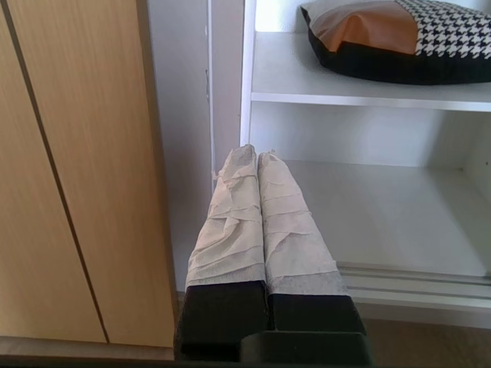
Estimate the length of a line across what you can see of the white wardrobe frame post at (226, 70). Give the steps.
True size: about 4.5 cm
Edges: (212, 70), (242, 70)
Size in the image = 242 - 212 = 30 px
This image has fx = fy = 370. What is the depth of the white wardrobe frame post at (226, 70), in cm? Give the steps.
Distance = focal length * true size / size in the image = 370 * 4.5 / 30 = 55.5 cm
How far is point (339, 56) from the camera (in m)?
0.694
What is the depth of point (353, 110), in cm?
116.5
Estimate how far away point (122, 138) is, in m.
0.471
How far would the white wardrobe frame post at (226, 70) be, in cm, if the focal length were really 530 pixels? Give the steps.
Distance = focal length * true size / size in the image = 530 * 4.5 / 30 = 79.5 cm
